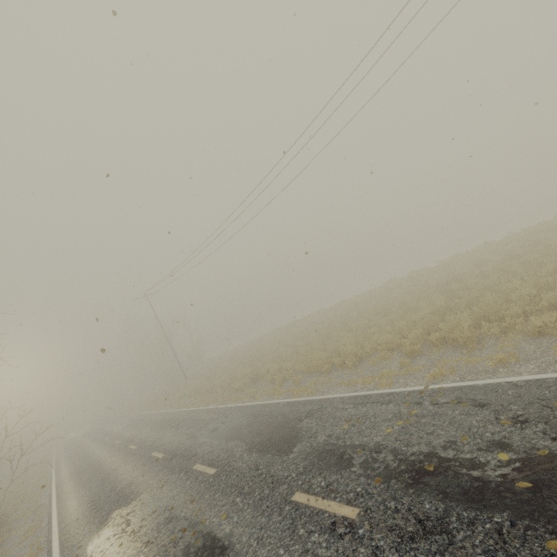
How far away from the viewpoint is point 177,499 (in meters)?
7.32

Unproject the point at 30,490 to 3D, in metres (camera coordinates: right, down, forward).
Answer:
(-17.61, 15.02, 19.73)

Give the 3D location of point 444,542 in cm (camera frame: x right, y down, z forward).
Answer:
(192, 306, 323)

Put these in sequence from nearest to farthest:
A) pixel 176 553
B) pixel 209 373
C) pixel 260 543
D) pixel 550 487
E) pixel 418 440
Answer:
pixel 550 487 → pixel 260 543 → pixel 418 440 → pixel 176 553 → pixel 209 373

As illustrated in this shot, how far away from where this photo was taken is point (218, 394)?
1822 centimetres

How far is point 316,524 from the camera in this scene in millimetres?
4375

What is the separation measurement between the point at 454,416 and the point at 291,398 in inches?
269

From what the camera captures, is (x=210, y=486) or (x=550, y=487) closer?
(x=550, y=487)

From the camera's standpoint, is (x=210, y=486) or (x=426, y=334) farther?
(x=426, y=334)

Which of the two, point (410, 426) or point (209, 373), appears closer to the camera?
point (410, 426)

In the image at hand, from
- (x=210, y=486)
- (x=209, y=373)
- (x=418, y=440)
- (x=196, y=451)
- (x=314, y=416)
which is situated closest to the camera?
(x=418, y=440)

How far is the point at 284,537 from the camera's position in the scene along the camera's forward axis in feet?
14.6

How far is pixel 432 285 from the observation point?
54.3 feet

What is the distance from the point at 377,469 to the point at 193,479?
5759 mm

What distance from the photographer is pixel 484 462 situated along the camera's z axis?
3.96 meters

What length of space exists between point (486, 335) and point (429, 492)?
5.70 meters

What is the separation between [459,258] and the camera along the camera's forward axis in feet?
68.0

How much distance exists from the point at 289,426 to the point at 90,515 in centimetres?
766

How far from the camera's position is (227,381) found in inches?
776

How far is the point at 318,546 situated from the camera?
157 inches
